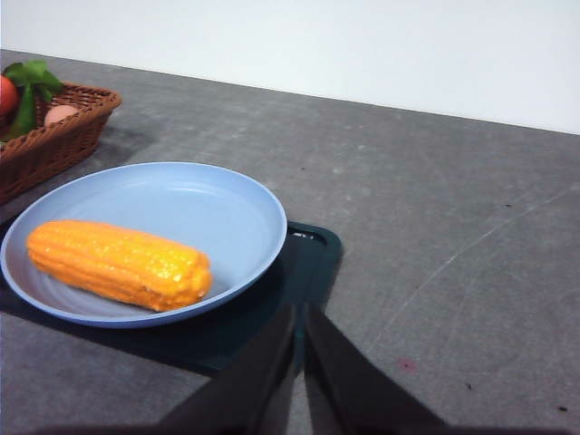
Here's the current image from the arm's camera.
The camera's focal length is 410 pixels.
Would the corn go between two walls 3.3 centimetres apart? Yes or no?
No
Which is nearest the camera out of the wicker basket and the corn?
The corn is the nearer one.
